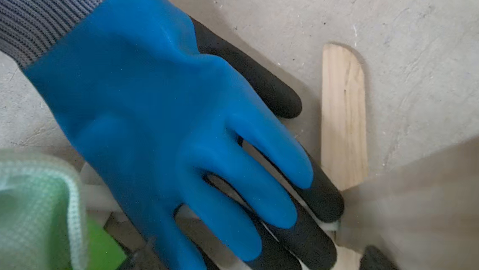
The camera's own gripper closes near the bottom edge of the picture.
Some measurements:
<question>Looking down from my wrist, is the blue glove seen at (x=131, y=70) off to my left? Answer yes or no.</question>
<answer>yes</answer>
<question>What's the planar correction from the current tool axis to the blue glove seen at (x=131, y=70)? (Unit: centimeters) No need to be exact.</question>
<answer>7 cm left / 4 cm up</answer>
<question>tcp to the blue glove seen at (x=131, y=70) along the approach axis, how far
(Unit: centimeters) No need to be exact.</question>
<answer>8 cm</answer>
